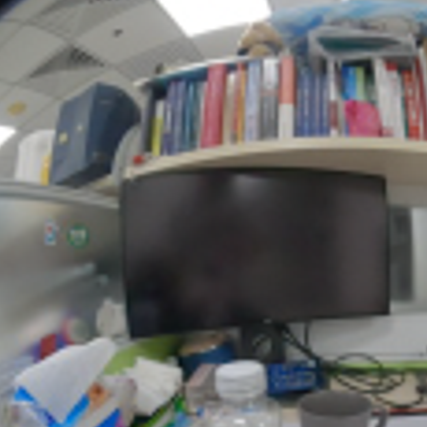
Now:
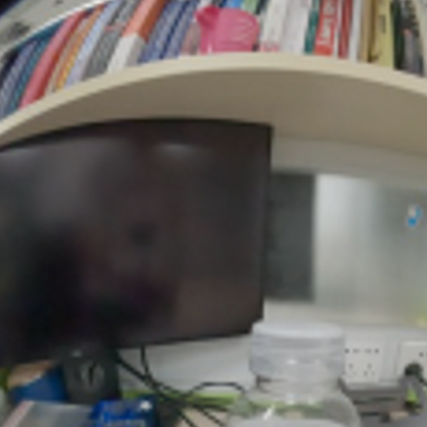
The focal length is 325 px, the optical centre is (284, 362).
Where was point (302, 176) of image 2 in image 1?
[402, 209]
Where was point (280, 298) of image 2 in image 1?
[393, 295]
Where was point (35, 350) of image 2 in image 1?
[229, 320]
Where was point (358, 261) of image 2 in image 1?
out of view
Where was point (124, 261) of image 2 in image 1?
[299, 263]
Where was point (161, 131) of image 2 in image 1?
[314, 179]
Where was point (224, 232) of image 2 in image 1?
[360, 247]
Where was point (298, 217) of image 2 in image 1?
[402, 238]
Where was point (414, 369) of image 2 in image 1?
out of view
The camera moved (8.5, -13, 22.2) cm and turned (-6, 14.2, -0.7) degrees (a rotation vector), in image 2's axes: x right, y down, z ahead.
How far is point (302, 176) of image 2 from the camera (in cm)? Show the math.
Match in image 1: (402, 209)
Lens distortion: too large to triangulate
Estimated depth ≈ 46.9 cm
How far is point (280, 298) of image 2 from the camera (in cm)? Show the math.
Match in image 1: (393, 295)
Lens distortion: too large to triangulate
Estimated depth ≈ 54.4 cm
